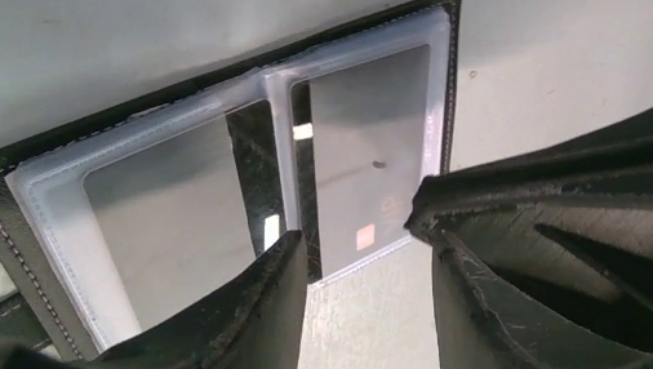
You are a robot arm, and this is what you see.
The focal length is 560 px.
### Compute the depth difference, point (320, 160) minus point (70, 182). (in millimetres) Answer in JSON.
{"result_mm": 49}

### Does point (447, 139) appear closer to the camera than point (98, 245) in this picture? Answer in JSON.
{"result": false}

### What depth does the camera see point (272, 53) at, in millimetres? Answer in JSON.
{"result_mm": 165}

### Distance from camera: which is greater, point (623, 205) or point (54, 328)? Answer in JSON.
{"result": "point (54, 328)"}

